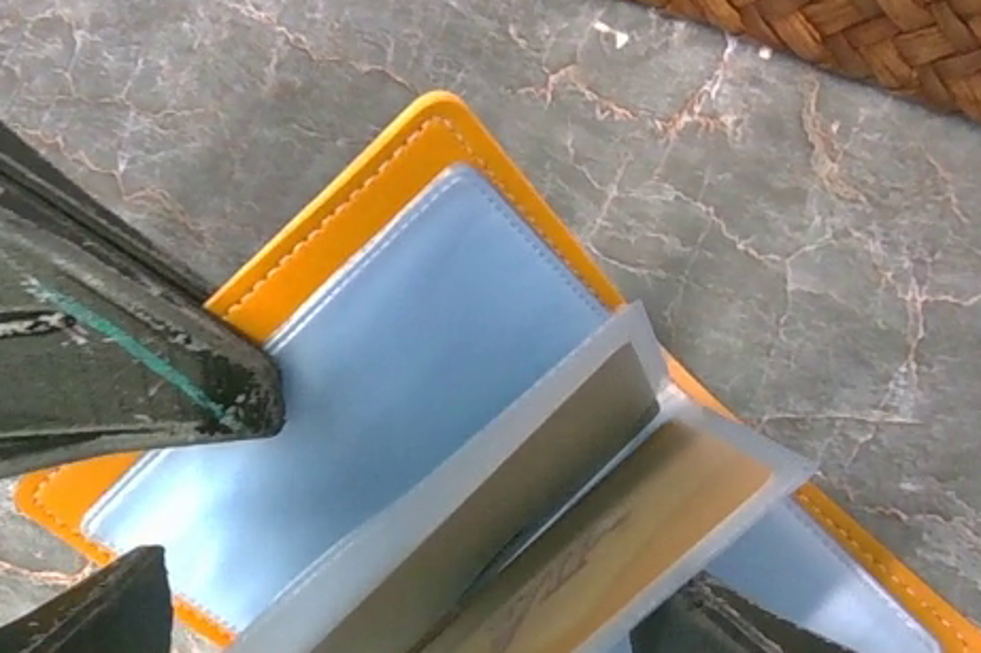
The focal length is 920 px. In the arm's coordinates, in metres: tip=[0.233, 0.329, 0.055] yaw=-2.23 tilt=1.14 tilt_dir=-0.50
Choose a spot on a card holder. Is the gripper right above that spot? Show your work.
Card holder: pixel (352, 403)
Where the gripper would land: (475, 588)
Error right in the image: about -0.006 m
Error up in the image: about 0.026 m
Image right, in the arm's axes = (cos(yaw), sin(yaw)) = (cos(-2.23), sin(-2.23)) = (-0.612, -0.790)
Image up, in the arm's axes = (-sin(yaw), cos(yaw)) = (0.790, -0.612)
Move = error right * image right + error up * image up = -0.006 * (-0.612, -0.790) + 0.026 * (0.790, -0.612) = (0.024, -0.011) m
Goal = tip + move = (0.233, 0.329) + (0.024, -0.011) = (0.257, 0.318) m
Distance to move = sqrt(0.024^2 + (-0.011)^2) = 0.026 m
Lined up (within 0.02 m)? 0.026 >= 0.02, so no
